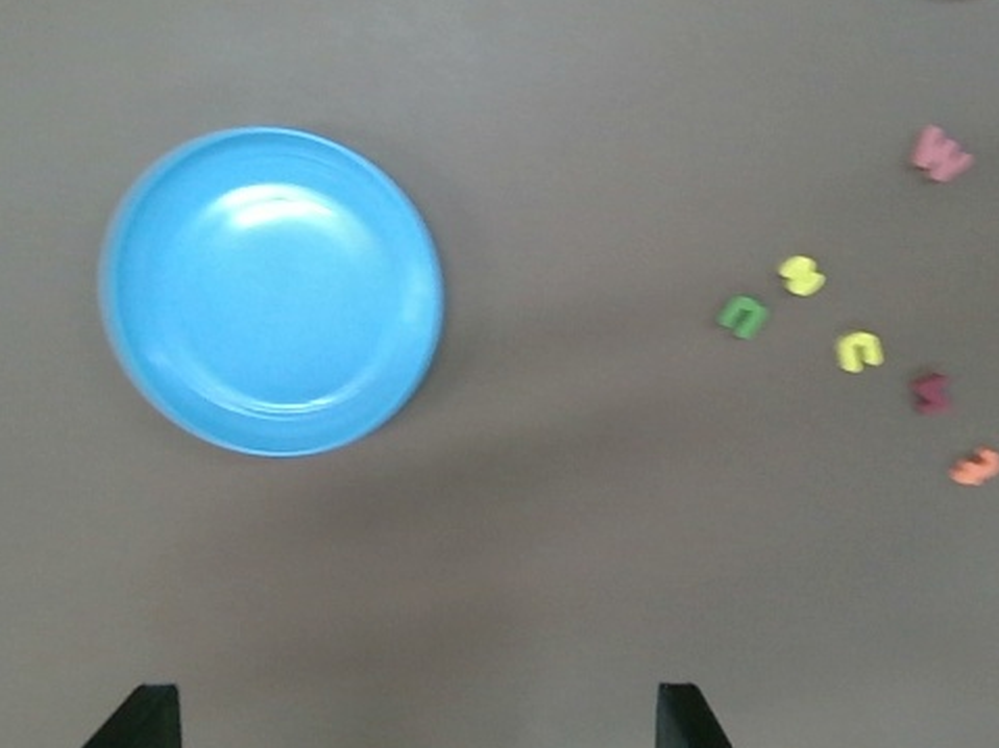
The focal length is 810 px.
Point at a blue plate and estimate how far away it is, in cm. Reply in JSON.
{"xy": [272, 278], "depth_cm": 49.6}
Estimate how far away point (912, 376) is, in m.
0.546
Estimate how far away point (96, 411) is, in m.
0.516
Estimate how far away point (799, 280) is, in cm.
52.0
